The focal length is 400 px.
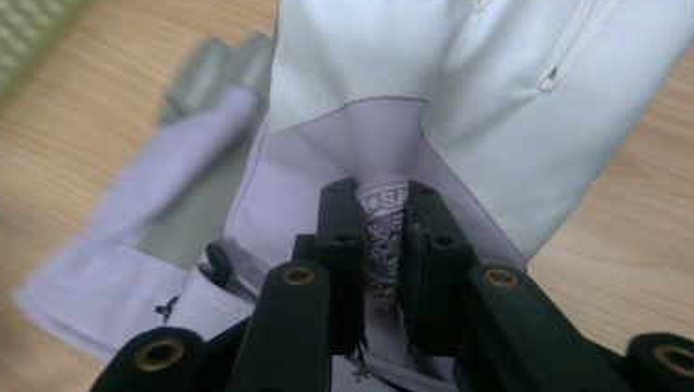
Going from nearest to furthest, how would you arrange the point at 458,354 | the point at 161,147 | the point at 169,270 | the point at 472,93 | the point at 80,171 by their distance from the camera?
the point at 458,354 < the point at 472,93 < the point at 169,270 < the point at 161,147 < the point at 80,171

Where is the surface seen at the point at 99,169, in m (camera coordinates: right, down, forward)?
(-0.190, -0.021, 0.302)

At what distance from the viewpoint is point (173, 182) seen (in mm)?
250

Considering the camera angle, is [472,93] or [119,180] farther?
[119,180]

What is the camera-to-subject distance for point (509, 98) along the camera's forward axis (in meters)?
0.099

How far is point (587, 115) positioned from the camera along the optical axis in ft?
0.316

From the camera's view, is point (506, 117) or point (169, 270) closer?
point (506, 117)

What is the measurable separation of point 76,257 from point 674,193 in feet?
1.327

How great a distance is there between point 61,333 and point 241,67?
21.8cm

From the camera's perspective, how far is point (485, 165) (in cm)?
10.7

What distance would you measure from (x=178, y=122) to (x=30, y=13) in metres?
0.177

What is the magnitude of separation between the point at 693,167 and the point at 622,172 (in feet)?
0.163

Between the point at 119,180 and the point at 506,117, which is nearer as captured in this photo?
the point at 506,117

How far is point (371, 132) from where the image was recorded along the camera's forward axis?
8.9 centimetres

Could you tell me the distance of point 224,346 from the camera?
0.065 m

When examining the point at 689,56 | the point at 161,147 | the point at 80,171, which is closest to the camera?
the point at 161,147

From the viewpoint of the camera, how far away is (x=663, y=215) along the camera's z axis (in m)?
0.280

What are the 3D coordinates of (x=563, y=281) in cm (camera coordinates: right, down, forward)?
(14.2, 5.6, 26.6)

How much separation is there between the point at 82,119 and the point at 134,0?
0.124m

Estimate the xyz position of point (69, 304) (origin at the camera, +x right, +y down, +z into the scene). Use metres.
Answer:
(-0.171, 0.067, 0.241)

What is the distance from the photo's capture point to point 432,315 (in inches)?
3.06

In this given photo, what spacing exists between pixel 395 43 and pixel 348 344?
0.202ft

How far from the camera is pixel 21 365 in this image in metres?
0.256
